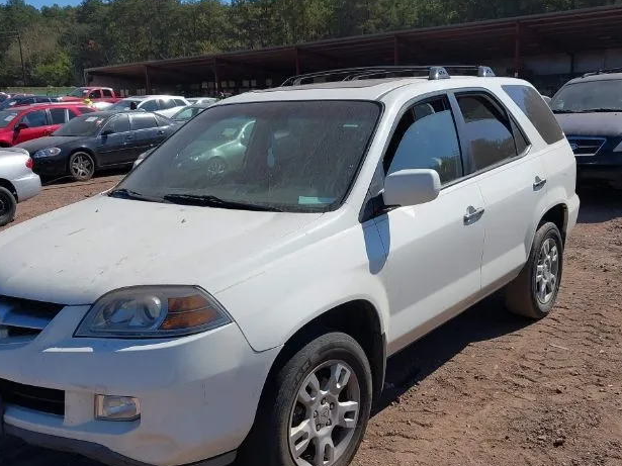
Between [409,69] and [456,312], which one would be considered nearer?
[456,312]

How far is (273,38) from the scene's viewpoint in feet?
237

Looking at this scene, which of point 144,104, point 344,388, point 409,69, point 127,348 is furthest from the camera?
point 144,104

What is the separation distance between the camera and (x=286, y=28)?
70914mm

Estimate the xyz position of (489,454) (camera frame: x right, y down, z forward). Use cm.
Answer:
(91, 113, 371)

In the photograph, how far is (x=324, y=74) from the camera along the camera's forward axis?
18.5ft

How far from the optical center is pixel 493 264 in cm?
468

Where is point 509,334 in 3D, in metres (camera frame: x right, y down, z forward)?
(1.48, 0.75, 5.44)

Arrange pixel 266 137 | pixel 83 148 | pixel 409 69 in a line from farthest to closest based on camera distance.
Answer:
pixel 83 148 → pixel 409 69 → pixel 266 137

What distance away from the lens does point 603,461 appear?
142 inches

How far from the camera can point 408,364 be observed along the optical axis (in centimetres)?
491

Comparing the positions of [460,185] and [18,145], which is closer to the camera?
[460,185]

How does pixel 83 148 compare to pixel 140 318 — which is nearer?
pixel 140 318

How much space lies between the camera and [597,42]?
3627 centimetres

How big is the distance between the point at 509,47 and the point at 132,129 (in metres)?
25.5

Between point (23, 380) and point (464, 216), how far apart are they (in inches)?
101

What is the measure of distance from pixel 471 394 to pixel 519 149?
5.92 ft

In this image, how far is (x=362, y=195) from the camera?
11.9 feet

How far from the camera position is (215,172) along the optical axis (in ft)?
13.6

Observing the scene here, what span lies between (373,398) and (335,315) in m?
0.74

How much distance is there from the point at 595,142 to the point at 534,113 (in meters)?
4.79

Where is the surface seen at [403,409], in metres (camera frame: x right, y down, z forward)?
(0.54, 1.04, 4.25)

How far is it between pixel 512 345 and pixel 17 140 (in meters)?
14.6
